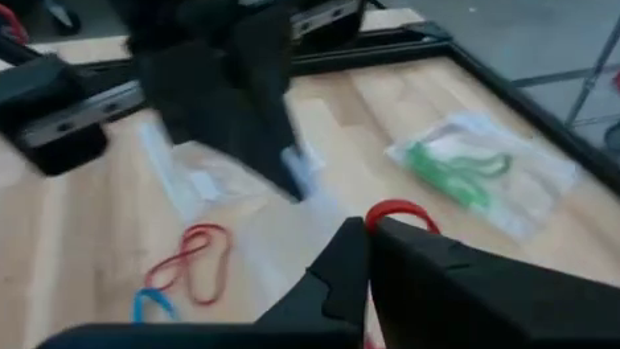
depth order the surface at (89, 148) vs the surface at (329, 307) - farther:
surface at (89, 148)
depth order the surface at (460, 221) vs the surface at (353, 79) - farther:
surface at (353, 79)
depth order the surface at (262, 64) vs the surface at (562, 38) - farther:
surface at (562, 38)
lens-to-surface at (595, 86) distance (m):
1.306
the surface at (562, 38) to the surface at (353, 79) dist (m):
2.549
